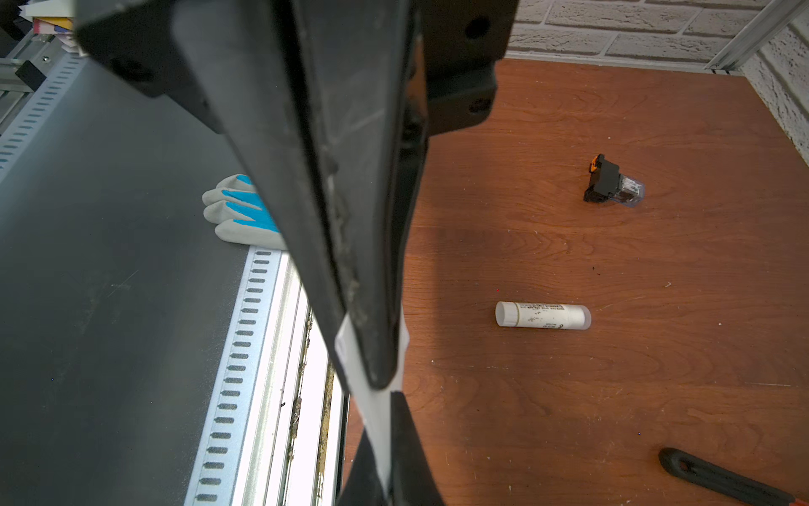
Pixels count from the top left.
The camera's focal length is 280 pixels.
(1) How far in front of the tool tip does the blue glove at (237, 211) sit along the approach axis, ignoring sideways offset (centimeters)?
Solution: 26
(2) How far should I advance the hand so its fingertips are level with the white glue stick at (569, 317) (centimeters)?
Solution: 18
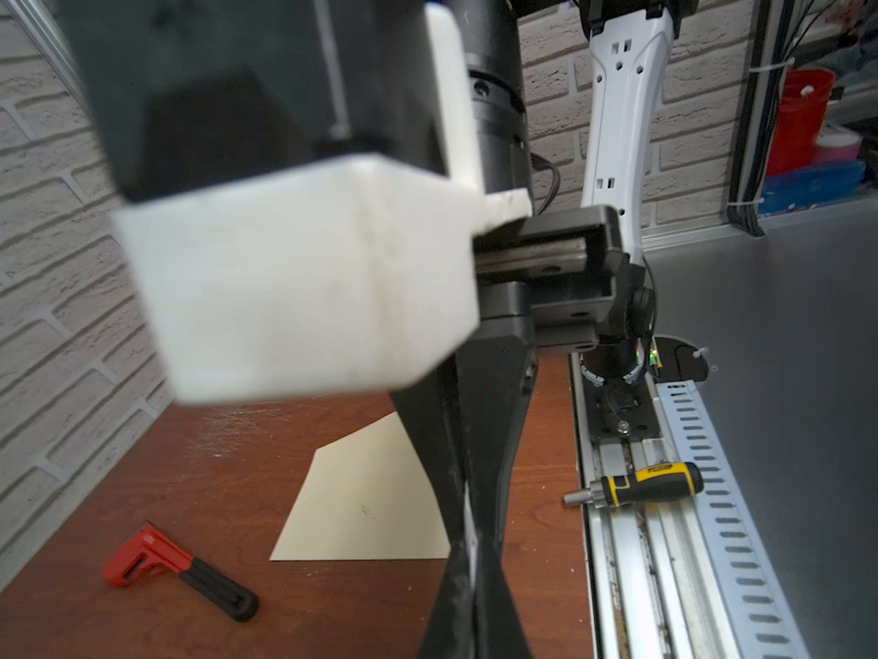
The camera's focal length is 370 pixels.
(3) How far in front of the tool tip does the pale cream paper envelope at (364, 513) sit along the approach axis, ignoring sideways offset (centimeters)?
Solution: 23
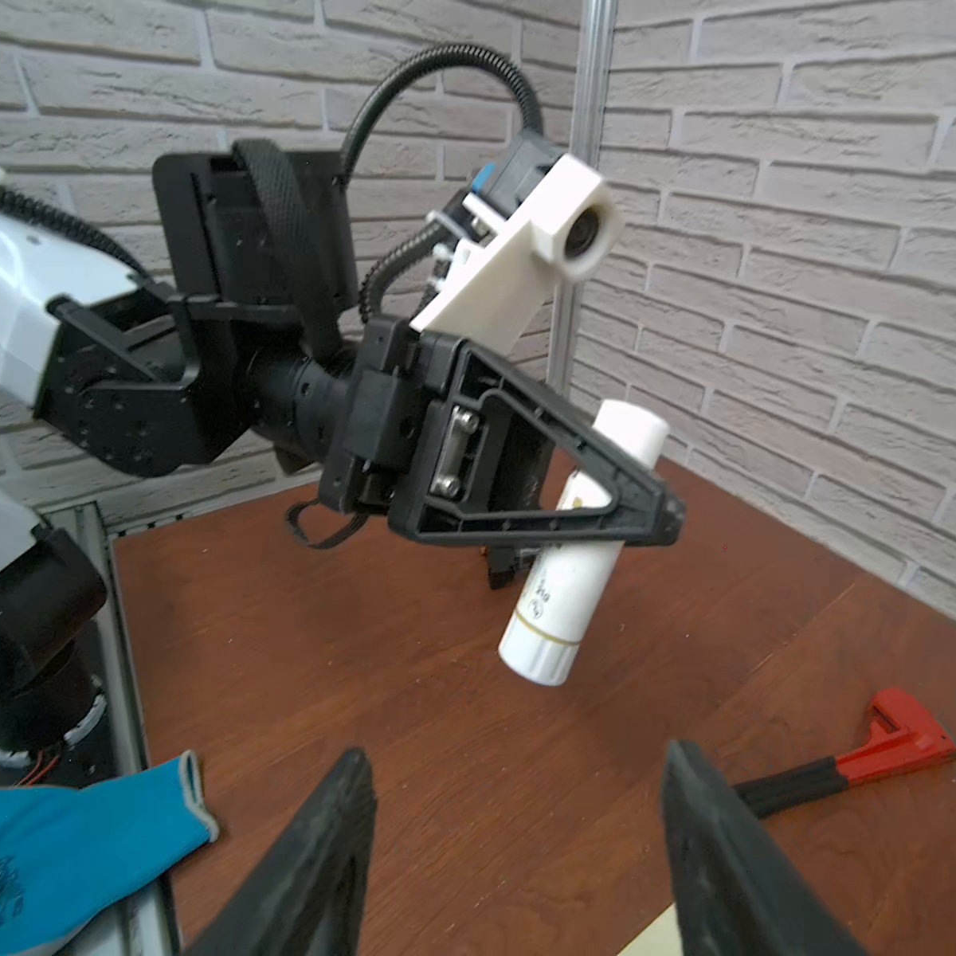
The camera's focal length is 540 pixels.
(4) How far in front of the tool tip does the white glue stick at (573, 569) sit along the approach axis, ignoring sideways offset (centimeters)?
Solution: 8
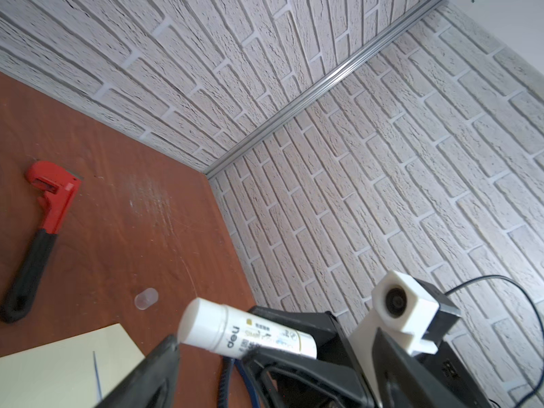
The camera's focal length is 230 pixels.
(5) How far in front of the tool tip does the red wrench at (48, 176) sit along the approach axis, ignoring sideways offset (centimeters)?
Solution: 27
